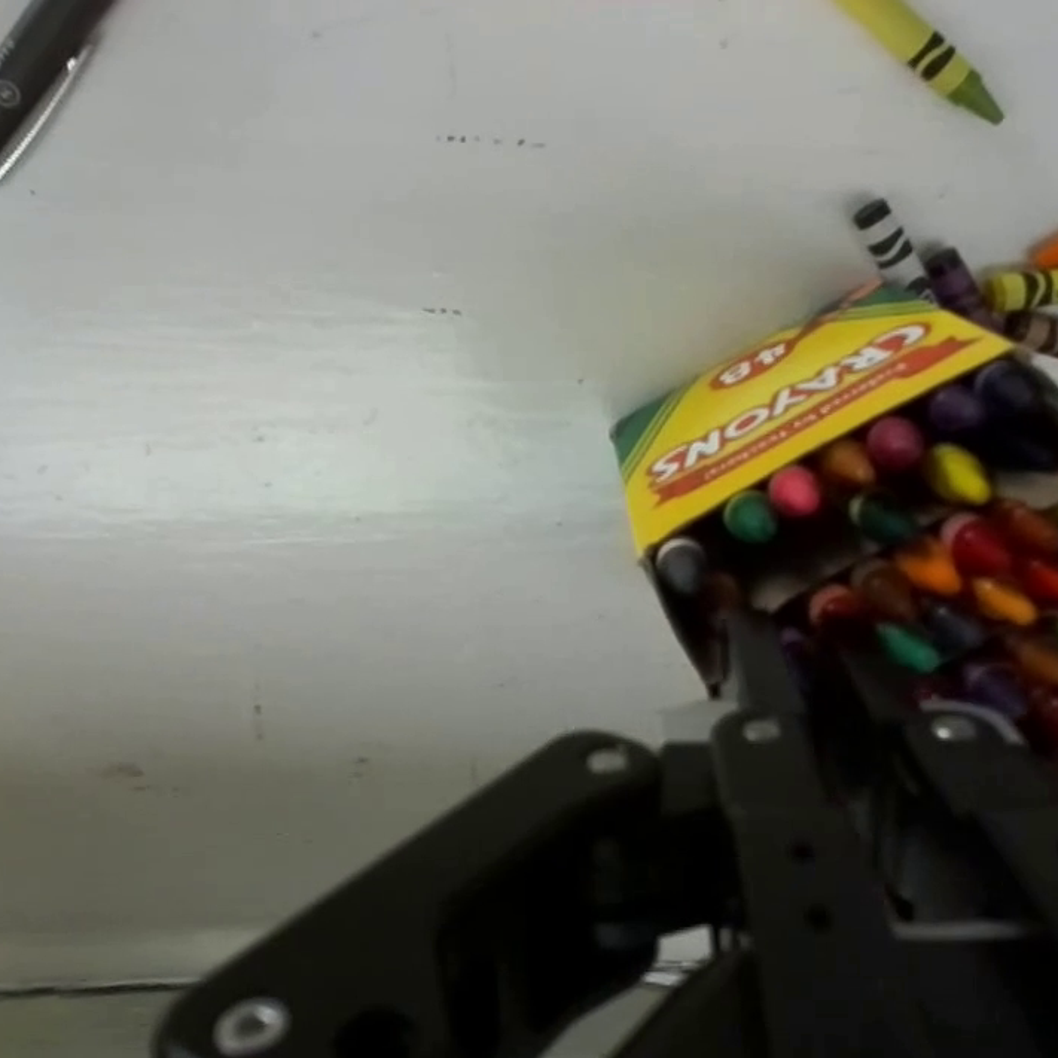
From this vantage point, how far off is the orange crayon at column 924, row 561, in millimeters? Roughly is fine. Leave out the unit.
169
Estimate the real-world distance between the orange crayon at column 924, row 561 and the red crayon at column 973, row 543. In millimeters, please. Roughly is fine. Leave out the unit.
8
